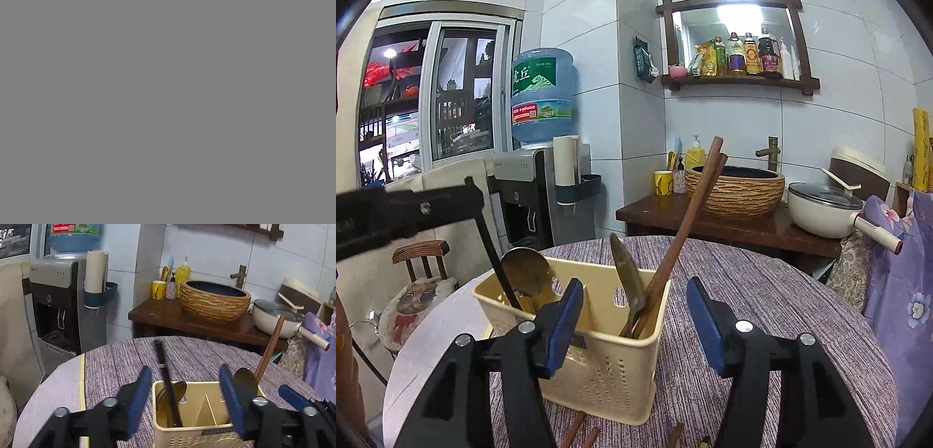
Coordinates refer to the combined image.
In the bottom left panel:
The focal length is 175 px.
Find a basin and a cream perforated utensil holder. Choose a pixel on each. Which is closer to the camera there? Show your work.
Basin: pixel (213, 300), depth ≈ 75.8 cm
Cream perforated utensil holder: pixel (196, 443), depth ≈ 16.5 cm
Compare the depths: 16.5 < 75.8
Closer to the camera: cream perforated utensil holder
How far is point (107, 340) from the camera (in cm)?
97.7
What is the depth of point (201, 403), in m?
0.226
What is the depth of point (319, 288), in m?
1.026
